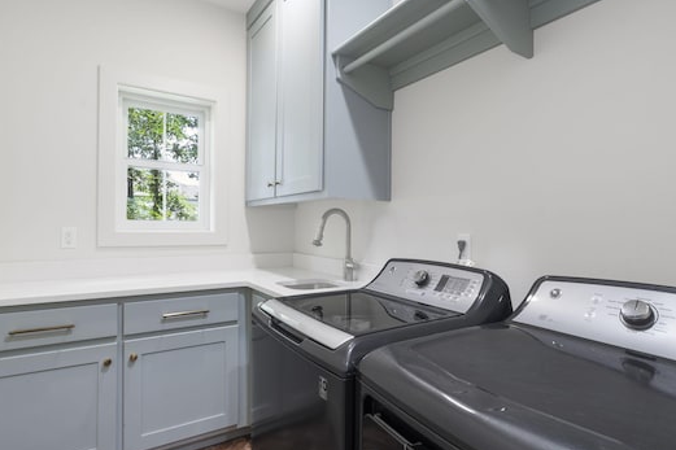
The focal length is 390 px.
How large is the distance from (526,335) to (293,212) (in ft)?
7.00

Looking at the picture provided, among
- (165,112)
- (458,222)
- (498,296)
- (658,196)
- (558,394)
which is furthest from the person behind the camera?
(165,112)

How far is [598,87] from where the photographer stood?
1137 mm

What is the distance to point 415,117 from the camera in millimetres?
1798

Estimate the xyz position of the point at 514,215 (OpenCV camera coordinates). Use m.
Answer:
(0.62, -0.03, 1.37)

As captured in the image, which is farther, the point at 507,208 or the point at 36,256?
the point at 36,256

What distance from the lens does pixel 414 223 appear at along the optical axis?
1.79m

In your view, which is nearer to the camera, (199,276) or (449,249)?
(449,249)

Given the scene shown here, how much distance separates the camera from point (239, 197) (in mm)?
2687

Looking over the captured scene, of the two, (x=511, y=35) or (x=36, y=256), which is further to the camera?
(x=36, y=256)

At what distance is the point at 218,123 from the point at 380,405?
2.24m

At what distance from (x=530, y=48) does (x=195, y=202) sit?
2.14 meters

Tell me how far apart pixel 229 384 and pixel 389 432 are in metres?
1.50

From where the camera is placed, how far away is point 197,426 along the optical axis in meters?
1.98

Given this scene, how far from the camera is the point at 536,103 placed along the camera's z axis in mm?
1304

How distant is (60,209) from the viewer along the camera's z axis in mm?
2152

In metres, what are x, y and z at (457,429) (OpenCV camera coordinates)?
(0.19, 0.32, 0.62)

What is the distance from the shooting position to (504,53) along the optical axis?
140 centimetres

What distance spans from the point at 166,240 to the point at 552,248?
2.10 metres

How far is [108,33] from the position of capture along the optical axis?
2270 mm

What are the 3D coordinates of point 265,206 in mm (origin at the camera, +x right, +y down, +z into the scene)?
(-511, -128, 2793)

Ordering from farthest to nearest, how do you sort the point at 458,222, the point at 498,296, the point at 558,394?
the point at 458,222 → the point at 498,296 → the point at 558,394

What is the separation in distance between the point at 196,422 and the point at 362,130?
1654mm
